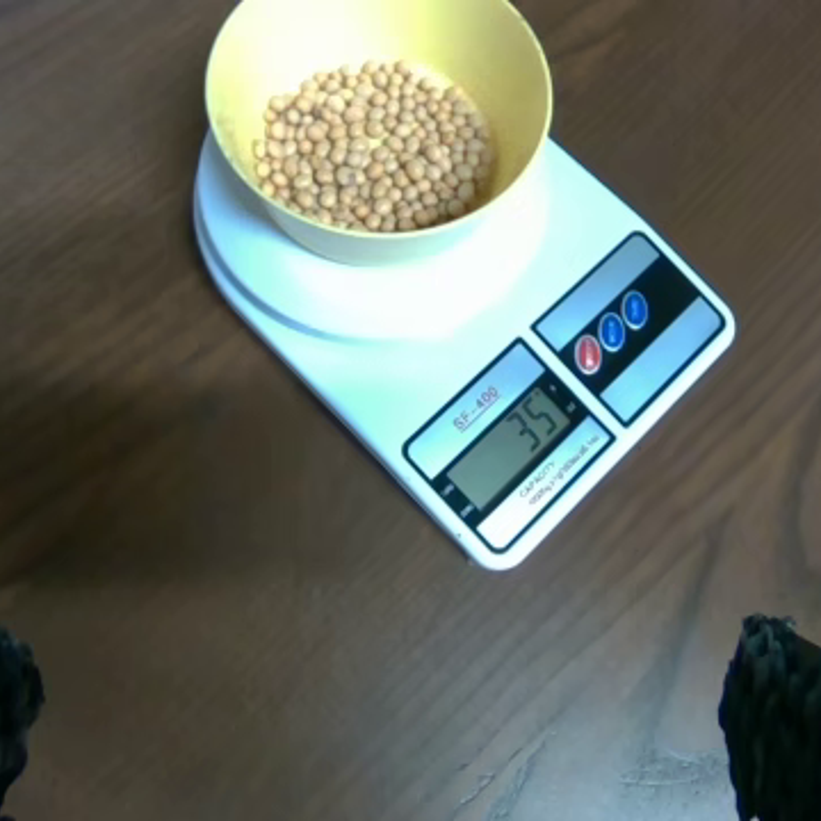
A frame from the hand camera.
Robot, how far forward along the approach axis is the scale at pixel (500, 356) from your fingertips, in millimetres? 200 millimetres
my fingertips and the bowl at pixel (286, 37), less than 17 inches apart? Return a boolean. true
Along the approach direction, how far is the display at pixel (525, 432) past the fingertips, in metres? 0.183 metres
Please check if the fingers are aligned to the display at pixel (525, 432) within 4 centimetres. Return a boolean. false
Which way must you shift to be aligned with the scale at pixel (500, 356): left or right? right
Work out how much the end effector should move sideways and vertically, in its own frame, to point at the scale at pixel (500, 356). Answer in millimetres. right by 46 millimetres, then down by 37 millimetres
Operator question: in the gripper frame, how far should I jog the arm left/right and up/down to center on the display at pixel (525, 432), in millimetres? right by 54 millimetres, then down by 61 millimetres
